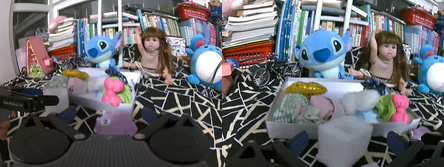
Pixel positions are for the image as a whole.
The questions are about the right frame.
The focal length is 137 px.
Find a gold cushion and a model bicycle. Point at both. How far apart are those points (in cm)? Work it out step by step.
Gold cushion: at (306, 89), depth ≈ 25.9 cm
Model bicycle: at (278, 71), depth ≈ 40.7 cm
Offset in the image plane ≈ 17.0 cm
Depth offset = 40.7 - 25.9 = 14.8 cm
Distance = sqrt(offset in the image plane^2 + depth offset^2) = sqrt(17.0^2 + 14.8^2) = 22.5 cm
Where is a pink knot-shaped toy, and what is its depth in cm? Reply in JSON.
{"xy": [400, 108], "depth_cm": 24.9}
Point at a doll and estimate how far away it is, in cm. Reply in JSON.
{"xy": [383, 57], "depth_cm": 46.8}
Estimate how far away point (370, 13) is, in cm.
49.9
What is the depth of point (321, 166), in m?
0.173
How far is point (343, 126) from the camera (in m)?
0.170
